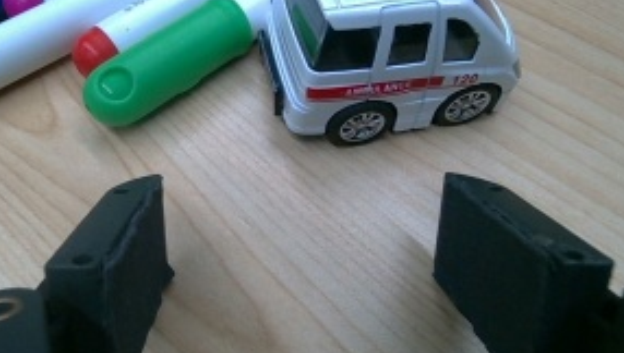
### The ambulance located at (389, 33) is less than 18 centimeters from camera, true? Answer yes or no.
Yes.

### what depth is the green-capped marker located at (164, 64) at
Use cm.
11

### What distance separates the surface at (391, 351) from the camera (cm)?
10

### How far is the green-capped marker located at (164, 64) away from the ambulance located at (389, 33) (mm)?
54

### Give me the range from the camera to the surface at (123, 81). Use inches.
4

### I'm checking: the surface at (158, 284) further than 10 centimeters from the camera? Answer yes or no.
No.

